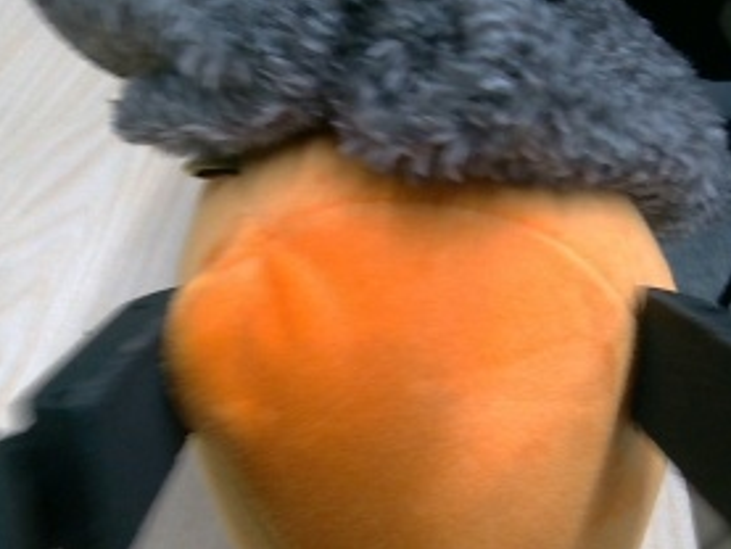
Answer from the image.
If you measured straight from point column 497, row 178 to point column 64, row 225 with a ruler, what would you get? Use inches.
~8.1 in
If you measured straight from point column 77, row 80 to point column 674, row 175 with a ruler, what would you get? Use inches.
~11.5 in
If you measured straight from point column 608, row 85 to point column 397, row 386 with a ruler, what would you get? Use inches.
~2.3 in
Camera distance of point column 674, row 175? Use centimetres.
~9.1 cm
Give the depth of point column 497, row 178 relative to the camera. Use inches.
~3.2 in
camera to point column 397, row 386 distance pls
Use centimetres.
~7.7 cm
